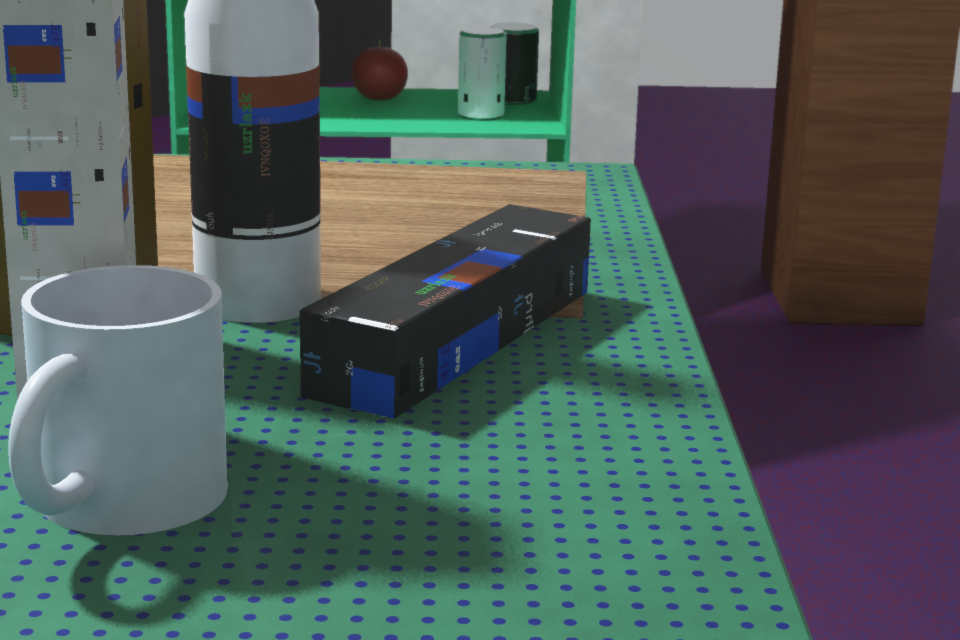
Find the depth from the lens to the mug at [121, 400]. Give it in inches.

Roughly 22.1 inches

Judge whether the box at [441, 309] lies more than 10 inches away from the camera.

Yes

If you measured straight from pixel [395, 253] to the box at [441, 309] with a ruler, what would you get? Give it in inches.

Roughly 7.6 inches

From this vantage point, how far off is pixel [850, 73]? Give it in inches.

Roughly 124.1 inches

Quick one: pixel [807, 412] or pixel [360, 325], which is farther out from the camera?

Pixel [807, 412]

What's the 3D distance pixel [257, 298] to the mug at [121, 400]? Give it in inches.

Roughly 8.6 inches

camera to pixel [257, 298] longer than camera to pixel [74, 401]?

Yes

